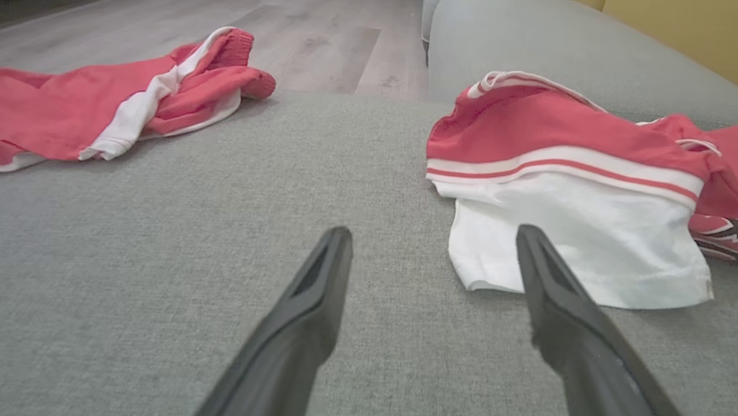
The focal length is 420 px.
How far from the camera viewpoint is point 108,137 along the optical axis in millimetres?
303

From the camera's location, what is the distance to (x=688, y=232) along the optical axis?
0.18m

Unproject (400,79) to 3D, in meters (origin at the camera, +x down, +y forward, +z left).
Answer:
(-0.504, 1.623, -0.125)

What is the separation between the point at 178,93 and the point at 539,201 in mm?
310

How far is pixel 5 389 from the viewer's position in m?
0.17

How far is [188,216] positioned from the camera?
0.806 ft

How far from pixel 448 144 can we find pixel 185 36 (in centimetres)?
197.8

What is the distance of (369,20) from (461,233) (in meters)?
2.47

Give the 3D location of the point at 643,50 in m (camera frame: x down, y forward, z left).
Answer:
(-0.312, 0.744, -0.539)

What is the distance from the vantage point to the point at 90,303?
200mm

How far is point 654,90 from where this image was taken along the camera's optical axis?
58.1 cm

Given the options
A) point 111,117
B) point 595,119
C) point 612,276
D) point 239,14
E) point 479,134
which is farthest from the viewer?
point 239,14

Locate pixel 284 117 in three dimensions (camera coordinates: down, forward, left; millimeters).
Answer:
(-76, 364, 70)

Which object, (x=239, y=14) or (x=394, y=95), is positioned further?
(x=239, y=14)

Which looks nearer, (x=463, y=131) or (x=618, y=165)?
(x=618, y=165)

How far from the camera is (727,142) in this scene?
30.0cm

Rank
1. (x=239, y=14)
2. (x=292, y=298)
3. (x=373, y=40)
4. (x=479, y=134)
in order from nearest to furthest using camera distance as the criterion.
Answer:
(x=292, y=298), (x=479, y=134), (x=373, y=40), (x=239, y=14)

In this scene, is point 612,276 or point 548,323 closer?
point 548,323

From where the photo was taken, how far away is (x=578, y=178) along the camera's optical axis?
0.21 m

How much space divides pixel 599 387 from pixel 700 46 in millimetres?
1162

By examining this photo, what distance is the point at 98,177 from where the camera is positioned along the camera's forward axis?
28.1cm

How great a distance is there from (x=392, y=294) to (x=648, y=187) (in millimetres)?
138

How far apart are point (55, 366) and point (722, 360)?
11.08 inches
